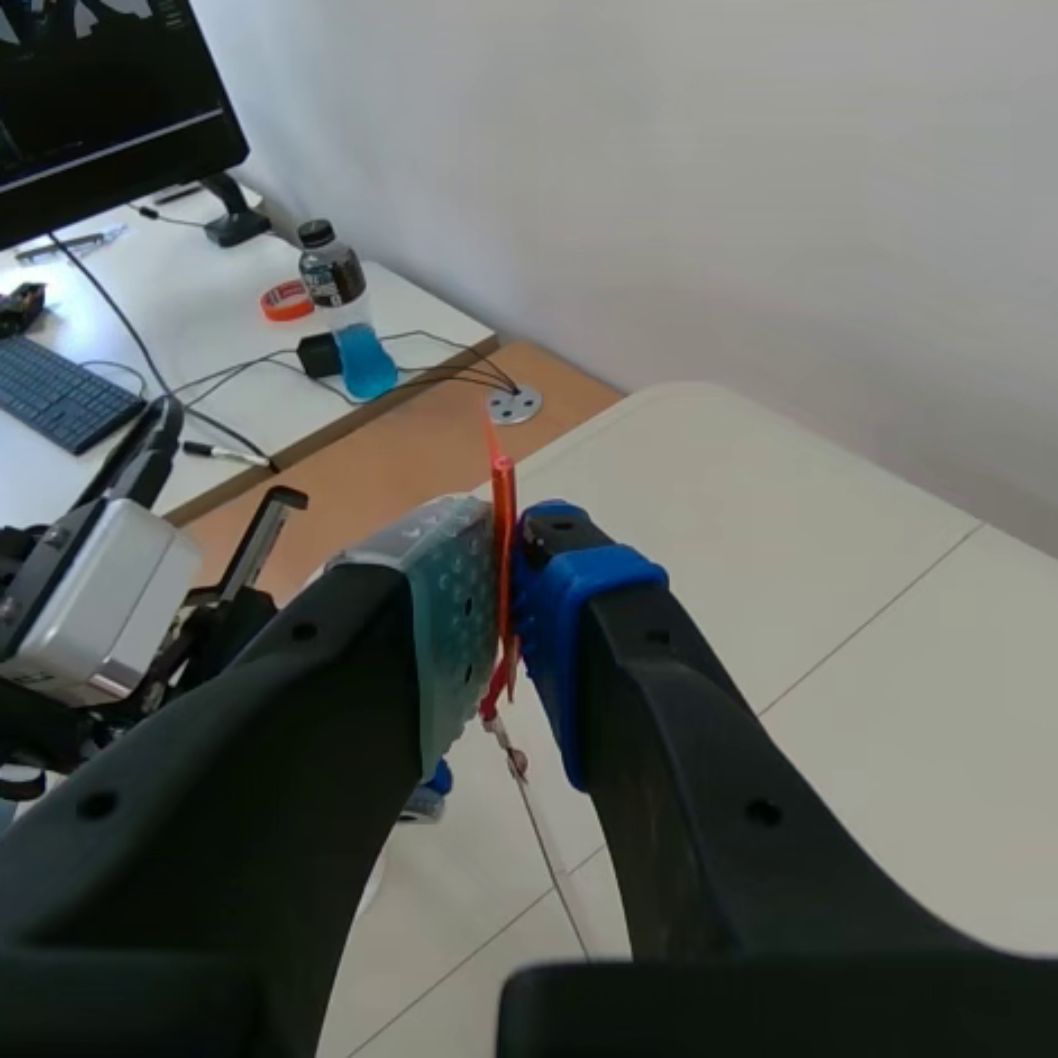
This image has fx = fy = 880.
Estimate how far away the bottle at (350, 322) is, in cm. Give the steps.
Real size ≈ 22.5 cm
Edge pixels: (310, 221), (380, 394)
Apparent size = √((380 - 310)² + (394 - 221)²) = 187 px
Depth = focal length × real size / apparent size = 880 × 22.5 / 187 = 105.9 cm
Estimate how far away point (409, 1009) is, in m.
0.39
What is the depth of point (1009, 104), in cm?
52.9
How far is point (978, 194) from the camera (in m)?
0.58
